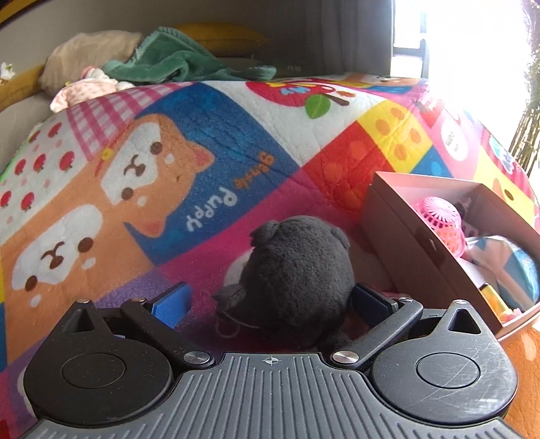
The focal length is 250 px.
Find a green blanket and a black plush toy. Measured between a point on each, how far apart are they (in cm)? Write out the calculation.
Green blanket: pixel (176, 64), depth ≈ 57.9 cm
Black plush toy: pixel (297, 274), depth ≈ 13.2 cm
Offset in the image plane ≈ 55.3 cm
Depth offset = 57.9 − 13.2 = 44.7 cm
Straight-line distance = √(offset in the image plane² + depth offset²) = √(55.3² + 44.7²) = 71.1 cm
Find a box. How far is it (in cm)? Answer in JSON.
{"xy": [405, 243], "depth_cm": 19.2}
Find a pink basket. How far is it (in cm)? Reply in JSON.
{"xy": [442, 223], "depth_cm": 19.9}
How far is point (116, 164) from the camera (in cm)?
26.8
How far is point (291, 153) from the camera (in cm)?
28.4
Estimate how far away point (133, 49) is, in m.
0.56
